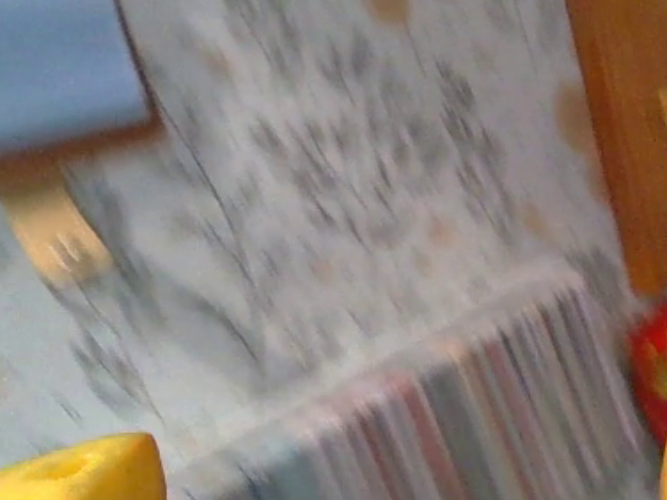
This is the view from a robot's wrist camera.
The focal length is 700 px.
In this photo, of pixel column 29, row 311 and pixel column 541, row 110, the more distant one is pixel column 541, row 110.
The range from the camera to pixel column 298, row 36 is 12 inches.
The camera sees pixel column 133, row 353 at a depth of 11 inches.
